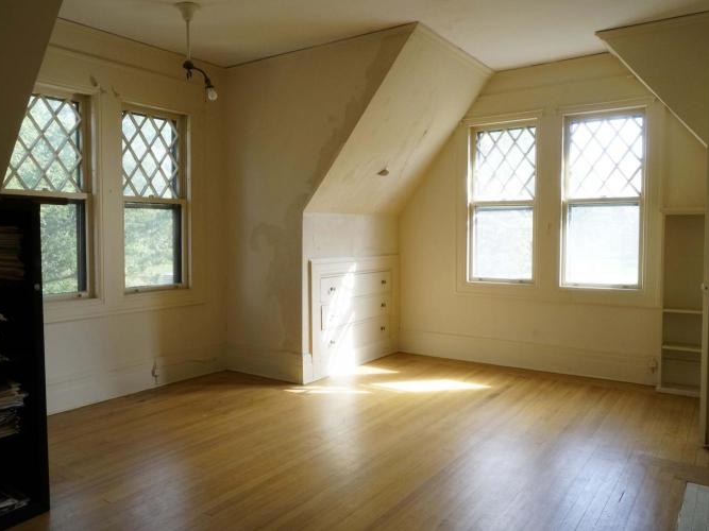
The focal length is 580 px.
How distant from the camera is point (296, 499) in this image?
259 cm

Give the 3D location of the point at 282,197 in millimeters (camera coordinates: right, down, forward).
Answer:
(-576, -545, 4586)

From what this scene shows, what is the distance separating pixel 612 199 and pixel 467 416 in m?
2.15

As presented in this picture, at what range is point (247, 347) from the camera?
484 cm

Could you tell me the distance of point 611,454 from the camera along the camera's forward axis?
3.14 metres

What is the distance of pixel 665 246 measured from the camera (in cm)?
435

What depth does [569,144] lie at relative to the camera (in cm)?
476

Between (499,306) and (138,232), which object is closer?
(138,232)

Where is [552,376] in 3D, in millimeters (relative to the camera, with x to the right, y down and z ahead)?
(1611, 906, 4734)

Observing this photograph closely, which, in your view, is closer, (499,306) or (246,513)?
(246,513)

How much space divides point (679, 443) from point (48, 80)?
4369mm

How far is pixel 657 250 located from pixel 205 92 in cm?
375

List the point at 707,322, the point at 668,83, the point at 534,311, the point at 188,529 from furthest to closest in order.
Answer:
the point at 534,311 > the point at 668,83 > the point at 707,322 > the point at 188,529

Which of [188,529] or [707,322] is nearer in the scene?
[188,529]

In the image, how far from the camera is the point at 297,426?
140 inches

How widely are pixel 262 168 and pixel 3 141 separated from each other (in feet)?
7.42

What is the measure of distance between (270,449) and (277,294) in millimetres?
1668

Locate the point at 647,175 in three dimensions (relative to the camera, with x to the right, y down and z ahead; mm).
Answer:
(2217, -679, 4399)

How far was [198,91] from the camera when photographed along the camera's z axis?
4.63 meters

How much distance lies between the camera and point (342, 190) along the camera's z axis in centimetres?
463

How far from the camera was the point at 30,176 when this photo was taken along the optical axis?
3.65m

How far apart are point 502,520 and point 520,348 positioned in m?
2.76

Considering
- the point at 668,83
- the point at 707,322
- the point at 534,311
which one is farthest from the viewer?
the point at 534,311
